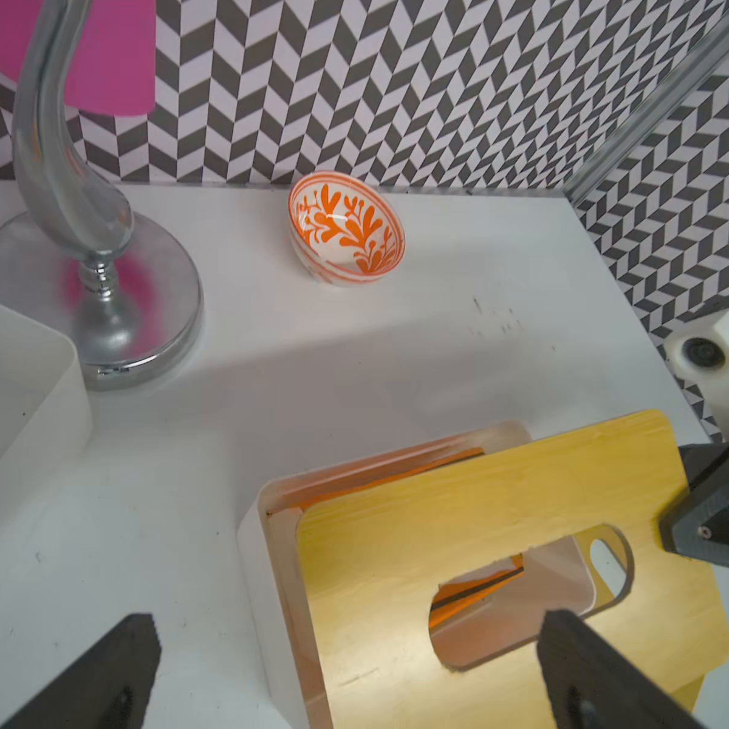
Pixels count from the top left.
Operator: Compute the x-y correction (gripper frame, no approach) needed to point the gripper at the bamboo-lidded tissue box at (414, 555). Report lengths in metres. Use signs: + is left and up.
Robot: (-0.035, -0.047)
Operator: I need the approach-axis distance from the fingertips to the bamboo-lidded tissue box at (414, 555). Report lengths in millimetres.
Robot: 63
